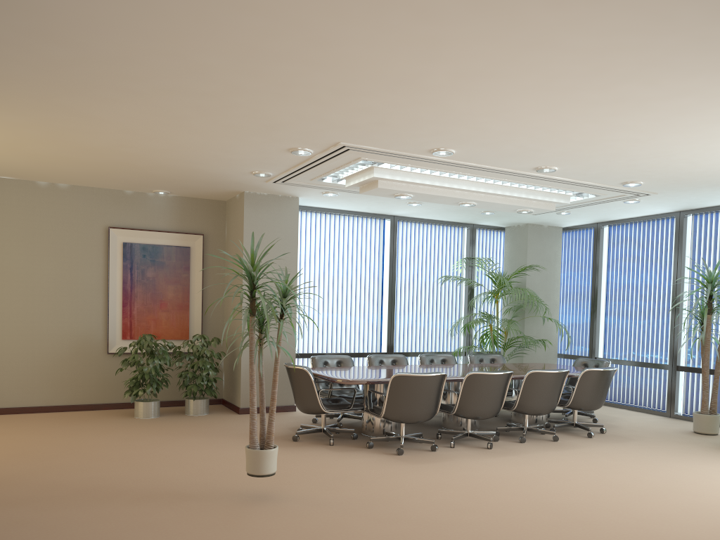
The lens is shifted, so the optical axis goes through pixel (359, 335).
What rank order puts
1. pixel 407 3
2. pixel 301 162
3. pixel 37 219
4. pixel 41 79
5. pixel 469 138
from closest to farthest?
1. pixel 407 3
2. pixel 41 79
3. pixel 469 138
4. pixel 301 162
5. pixel 37 219

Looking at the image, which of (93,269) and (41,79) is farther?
(93,269)

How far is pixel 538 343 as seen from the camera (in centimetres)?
1025

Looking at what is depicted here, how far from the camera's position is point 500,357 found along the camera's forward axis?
375 inches

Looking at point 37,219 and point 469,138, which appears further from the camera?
point 37,219

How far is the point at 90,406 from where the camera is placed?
8.49 m

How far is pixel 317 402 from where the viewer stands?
6696 mm

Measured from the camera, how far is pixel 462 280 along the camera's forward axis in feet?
33.5

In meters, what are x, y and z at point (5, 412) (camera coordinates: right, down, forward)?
(-4.59, 0.99, 8.03)

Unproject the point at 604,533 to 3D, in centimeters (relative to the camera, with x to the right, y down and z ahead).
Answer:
(167, 135, 424)

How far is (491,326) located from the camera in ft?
31.6

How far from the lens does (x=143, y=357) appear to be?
27.4 feet

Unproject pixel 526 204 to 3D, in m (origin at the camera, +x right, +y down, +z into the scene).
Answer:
(2.13, -1.68, 7.96)

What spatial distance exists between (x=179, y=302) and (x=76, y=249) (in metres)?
1.52

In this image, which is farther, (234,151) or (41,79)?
(234,151)

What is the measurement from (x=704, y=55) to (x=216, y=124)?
3.67 meters

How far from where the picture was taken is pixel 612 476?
575cm

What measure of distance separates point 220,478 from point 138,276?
4.35 metres

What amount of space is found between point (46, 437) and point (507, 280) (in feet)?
22.1

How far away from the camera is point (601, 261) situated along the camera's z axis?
10.4 metres

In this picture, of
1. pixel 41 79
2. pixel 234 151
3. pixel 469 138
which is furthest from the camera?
pixel 234 151

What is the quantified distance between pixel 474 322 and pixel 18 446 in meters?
6.37

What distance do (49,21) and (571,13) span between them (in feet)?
9.29
